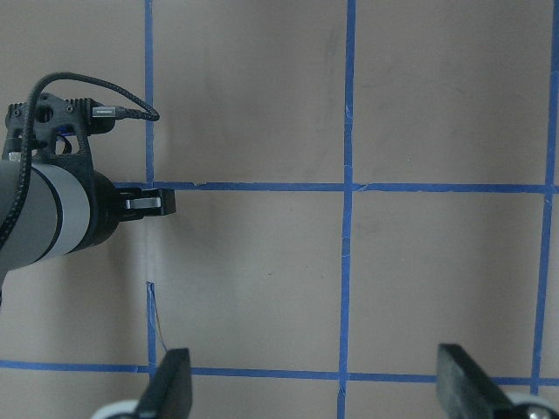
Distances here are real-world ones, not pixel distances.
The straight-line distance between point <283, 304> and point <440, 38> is 371 millimetres.
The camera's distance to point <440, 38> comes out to 475 millimetres.
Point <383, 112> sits 486 millimetres from the camera.
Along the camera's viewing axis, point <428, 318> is 504 millimetres out.
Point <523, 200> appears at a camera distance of 486 millimetres.
